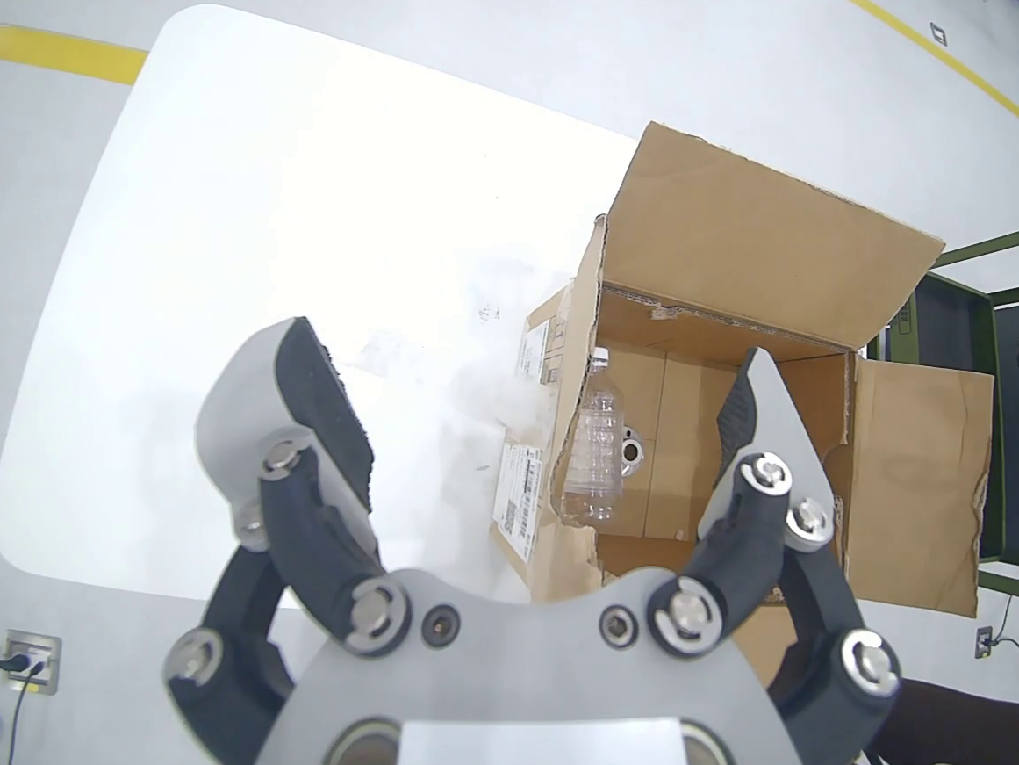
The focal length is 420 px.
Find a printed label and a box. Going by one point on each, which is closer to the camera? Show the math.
Printed label: pixel (520, 466), depth ~ 37.4 cm
Box: pixel (712, 257), depth ~ 33.1 cm
Depths: 33.1 < 37.4
Answer: box
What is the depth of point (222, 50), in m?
0.43
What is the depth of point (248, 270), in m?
0.41
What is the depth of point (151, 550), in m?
0.35
